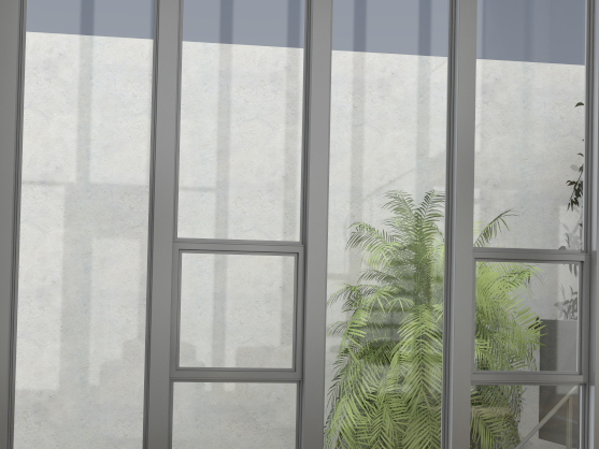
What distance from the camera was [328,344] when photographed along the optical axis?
5783mm

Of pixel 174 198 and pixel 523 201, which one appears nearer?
pixel 174 198

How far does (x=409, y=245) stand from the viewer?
19.4 ft

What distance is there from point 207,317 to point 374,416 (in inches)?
47.0

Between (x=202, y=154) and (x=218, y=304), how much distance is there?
0.91 meters

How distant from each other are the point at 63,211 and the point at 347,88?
187 cm

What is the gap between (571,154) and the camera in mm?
6128

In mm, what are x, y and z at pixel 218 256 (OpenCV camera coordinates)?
(-484, 191, 5710)

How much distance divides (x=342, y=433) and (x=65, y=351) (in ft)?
5.68

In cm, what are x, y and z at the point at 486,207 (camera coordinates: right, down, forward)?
(117, -10, 601)

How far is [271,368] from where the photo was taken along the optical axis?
571 centimetres

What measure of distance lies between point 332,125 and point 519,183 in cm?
125

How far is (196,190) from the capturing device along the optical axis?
5.72 metres

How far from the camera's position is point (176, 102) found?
5701 millimetres

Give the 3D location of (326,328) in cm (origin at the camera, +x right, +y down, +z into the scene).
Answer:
(16, 63, 579)

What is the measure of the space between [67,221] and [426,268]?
2.20m

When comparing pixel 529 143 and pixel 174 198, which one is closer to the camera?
pixel 174 198

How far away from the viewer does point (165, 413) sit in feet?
18.0

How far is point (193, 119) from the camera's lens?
5747mm

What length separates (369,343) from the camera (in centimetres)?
583
